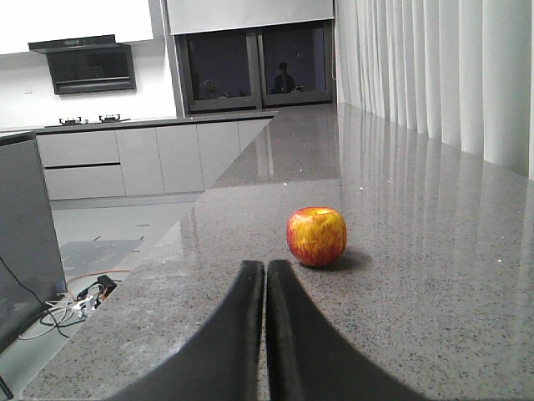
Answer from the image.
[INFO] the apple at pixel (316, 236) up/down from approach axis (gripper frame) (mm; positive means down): 149
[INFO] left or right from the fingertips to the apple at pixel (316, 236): right
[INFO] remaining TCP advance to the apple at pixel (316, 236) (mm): 313
